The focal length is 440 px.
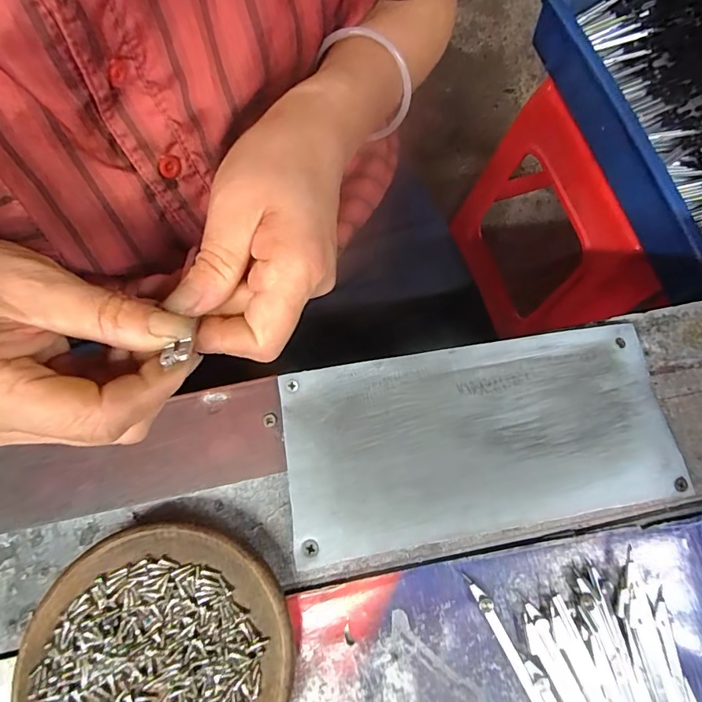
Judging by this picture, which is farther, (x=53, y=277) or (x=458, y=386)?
(x=458, y=386)

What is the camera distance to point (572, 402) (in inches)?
9.09

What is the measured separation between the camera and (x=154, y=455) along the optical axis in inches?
9.50

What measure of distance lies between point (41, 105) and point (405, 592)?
0.287 metres

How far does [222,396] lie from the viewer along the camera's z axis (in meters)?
0.244

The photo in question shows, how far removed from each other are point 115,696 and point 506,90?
4.035ft

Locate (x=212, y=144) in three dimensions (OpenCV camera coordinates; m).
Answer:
(-0.078, -0.118, 0.254)

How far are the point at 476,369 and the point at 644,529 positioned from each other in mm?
117

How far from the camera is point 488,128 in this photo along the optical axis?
1.024 m

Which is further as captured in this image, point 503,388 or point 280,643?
point 503,388

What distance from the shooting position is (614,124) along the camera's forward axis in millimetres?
400

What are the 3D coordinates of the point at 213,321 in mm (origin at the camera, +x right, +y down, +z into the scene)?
(-60, -14, 202)

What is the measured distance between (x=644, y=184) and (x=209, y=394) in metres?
0.419

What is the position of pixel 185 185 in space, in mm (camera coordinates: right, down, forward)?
(-100, -103, 277)

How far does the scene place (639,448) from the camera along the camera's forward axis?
0.225 m

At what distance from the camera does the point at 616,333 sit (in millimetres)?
237

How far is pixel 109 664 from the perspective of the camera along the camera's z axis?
0.215 meters

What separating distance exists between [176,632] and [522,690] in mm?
163

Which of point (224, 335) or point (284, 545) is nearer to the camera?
point (224, 335)

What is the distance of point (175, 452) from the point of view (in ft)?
0.790

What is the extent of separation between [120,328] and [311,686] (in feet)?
0.598
